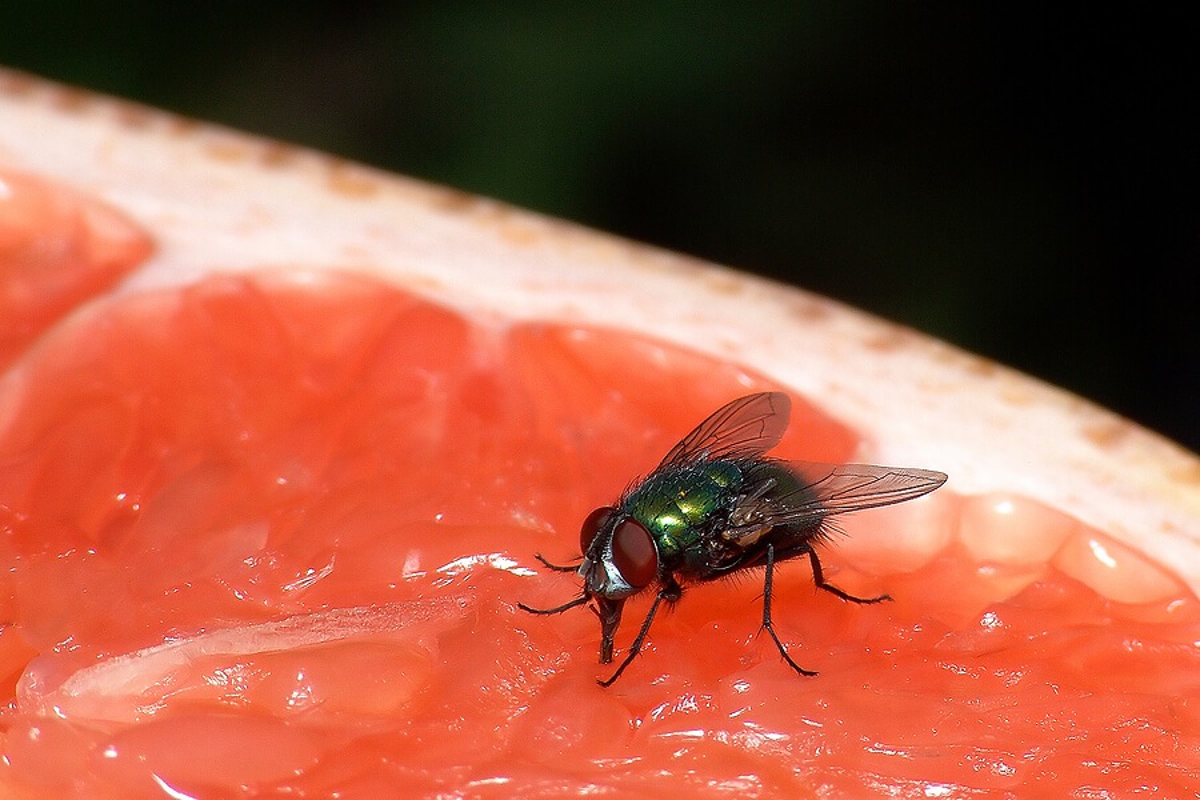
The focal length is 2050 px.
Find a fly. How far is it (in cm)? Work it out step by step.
Position in the image: (723, 520)
Opposite edges: (519, 604), (939, 472)
Span in pixels = √((939 − 519)² + (604 − 472)²) = 440 px
Physical span ≈ 1.3 cm
Distance from the camera = focal length × physical span / span in pixels = 2050 × 1.3 / 440 = 6.1 cm
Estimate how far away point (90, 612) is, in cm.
5.6
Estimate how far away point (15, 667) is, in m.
0.055
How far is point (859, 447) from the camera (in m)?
0.064
